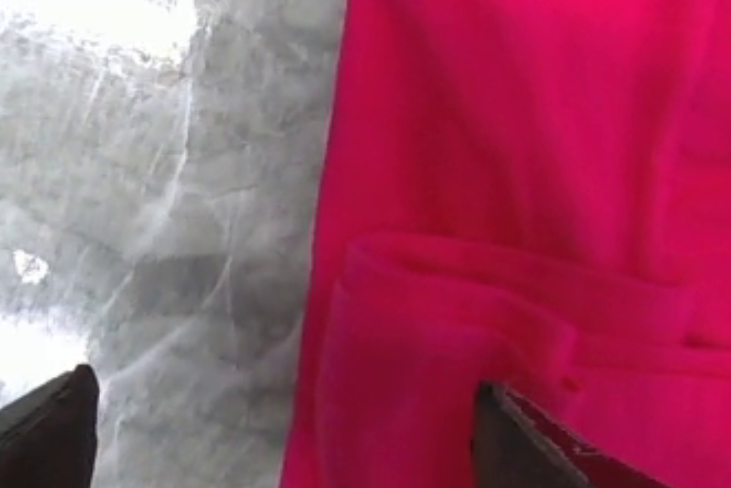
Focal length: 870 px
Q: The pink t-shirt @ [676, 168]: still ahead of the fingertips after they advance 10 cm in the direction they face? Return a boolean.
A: False
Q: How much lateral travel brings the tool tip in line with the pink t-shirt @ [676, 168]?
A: Right by 8 cm.
